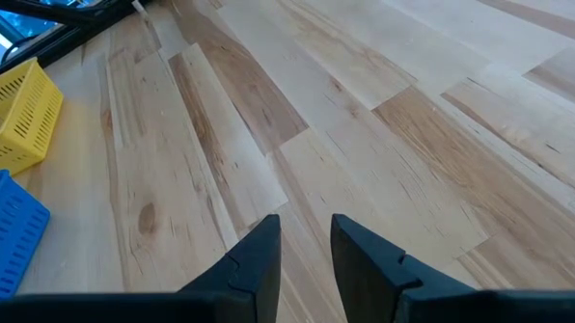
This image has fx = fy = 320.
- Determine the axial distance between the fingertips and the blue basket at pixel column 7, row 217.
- 138 mm
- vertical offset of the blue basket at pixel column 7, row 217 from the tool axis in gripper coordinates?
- down: 71 mm
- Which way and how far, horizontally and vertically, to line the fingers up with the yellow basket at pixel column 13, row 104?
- left: 310 mm; up: 6 mm
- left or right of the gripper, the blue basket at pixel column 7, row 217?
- left
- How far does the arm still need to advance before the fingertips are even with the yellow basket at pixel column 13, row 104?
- 258 mm
